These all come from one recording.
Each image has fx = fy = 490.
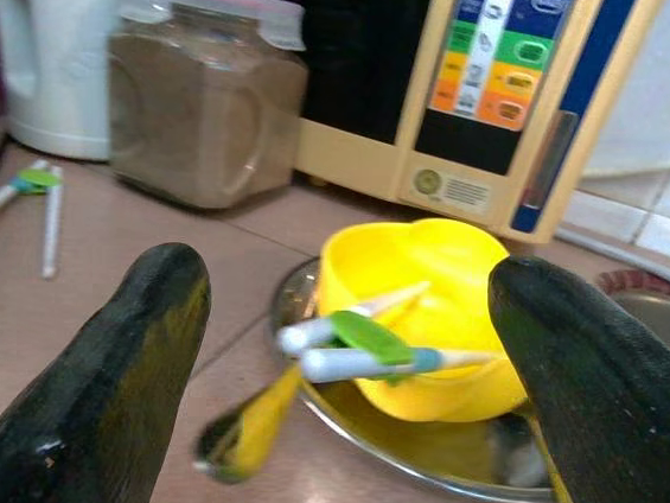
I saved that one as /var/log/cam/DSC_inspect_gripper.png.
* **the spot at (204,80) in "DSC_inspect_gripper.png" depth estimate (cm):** 28.4
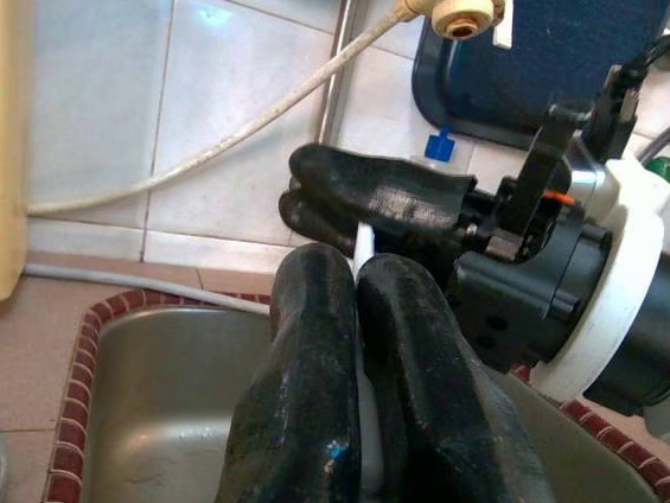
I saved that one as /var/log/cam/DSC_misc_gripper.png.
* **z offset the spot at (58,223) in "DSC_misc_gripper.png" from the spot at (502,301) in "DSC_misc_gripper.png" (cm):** 32.2
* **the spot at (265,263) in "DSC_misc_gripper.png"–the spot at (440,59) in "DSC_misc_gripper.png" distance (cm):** 29.2
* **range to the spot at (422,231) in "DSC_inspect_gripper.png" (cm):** 25.4
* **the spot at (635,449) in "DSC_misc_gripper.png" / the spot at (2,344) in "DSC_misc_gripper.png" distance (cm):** 47.4
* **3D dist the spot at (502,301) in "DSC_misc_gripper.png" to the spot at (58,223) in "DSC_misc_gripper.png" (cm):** 44.8
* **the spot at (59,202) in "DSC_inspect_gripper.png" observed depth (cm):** 30.9
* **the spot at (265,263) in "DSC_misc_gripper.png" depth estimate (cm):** 54.8
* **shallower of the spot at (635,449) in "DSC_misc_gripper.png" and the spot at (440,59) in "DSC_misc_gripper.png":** spot at (635,449) in "DSC_misc_gripper.png"
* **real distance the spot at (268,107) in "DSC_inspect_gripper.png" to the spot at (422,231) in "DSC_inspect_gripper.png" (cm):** 14.1
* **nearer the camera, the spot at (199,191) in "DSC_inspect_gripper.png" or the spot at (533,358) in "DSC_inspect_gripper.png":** spot at (533,358) in "DSC_inspect_gripper.png"
